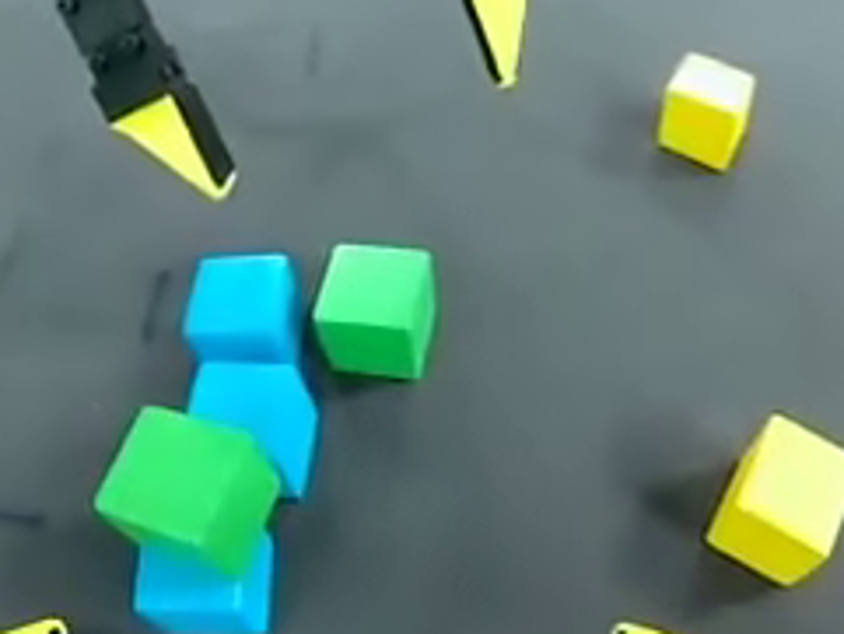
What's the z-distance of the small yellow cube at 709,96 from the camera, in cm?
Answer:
Around 23.6 cm
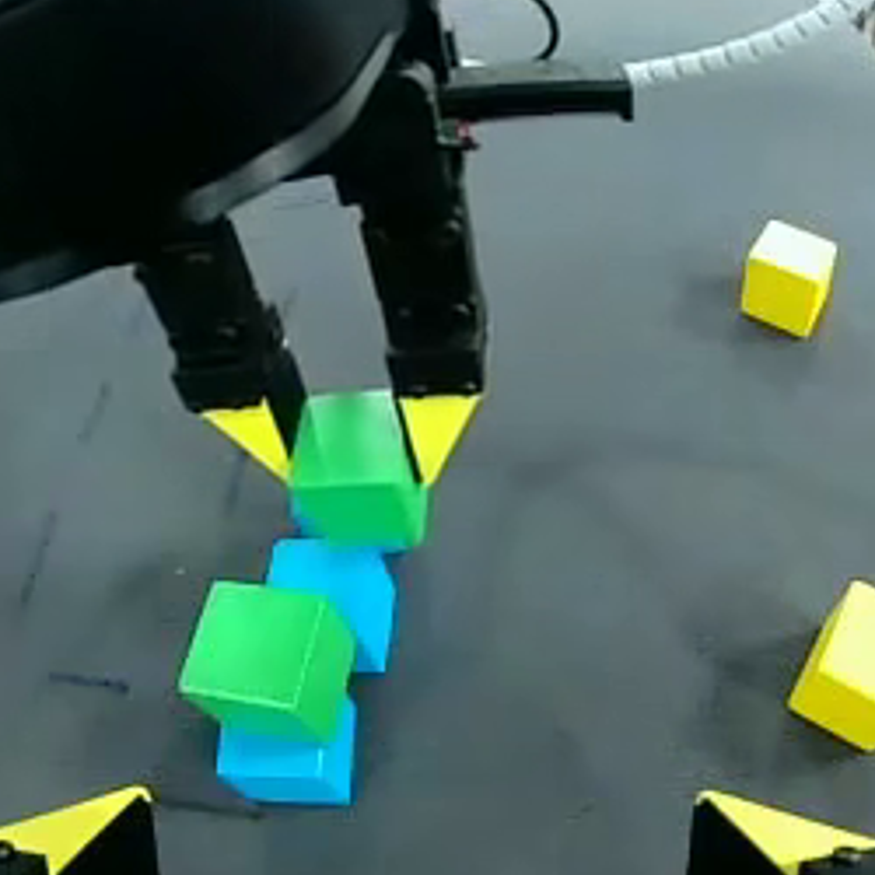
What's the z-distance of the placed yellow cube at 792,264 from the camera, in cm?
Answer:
Around 23.7 cm
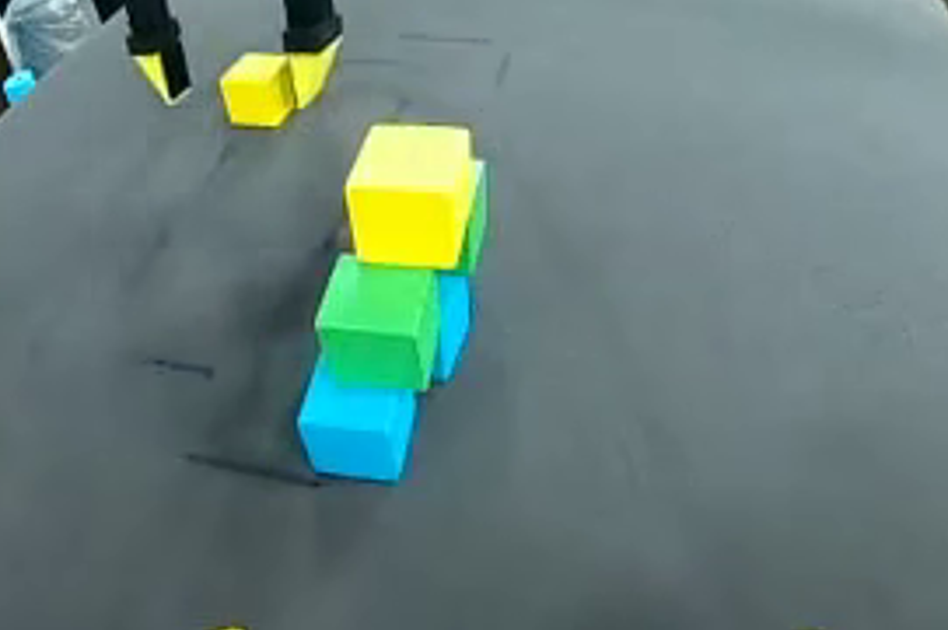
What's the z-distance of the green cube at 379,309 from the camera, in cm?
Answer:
Around 20.7 cm
